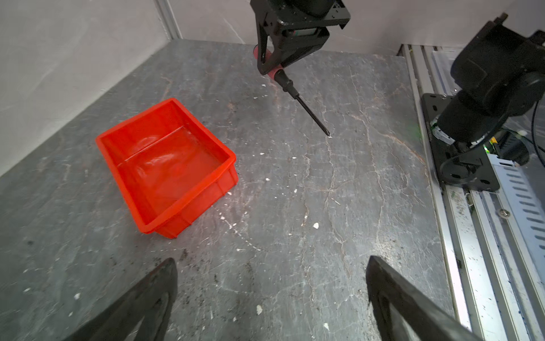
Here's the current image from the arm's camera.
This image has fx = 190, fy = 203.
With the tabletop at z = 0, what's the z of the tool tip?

5.9 inches

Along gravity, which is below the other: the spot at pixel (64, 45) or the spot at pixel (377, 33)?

the spot at pixel (377, 33)

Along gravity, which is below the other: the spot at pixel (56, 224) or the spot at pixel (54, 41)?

the spot at pixel (56, 224)

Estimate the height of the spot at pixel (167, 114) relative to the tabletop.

1.8 inches

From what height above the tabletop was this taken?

10.1 inches

